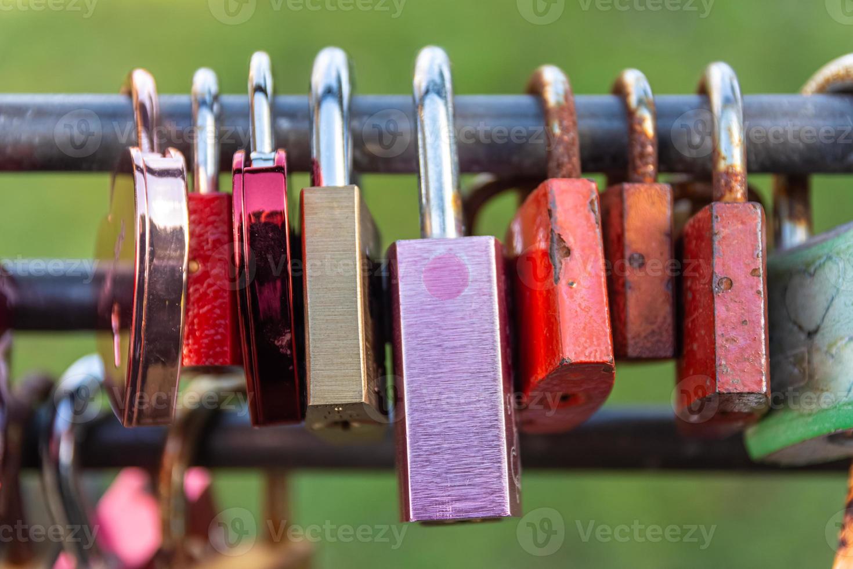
So how long's the padlock located at <450, 340> in m? Roughly is fine. 0.06m
Pick the farther one: the dark red padlock located at <723, 285> or the lower metal bar located at <537, 451>. the lower metal bar
What is the depth value of the brass padlock located at <338, 270> in m? Roughly is fine. 0.15m
Longest visible extent of the dark red padlock located at <723, 285> in m? Roughly is fine. 0.05m
How far apart, point to point, are the lower metal bar located at <537, 451> and the brass padlock located at <338, 270> in m? Roughly is fine. 0.07m
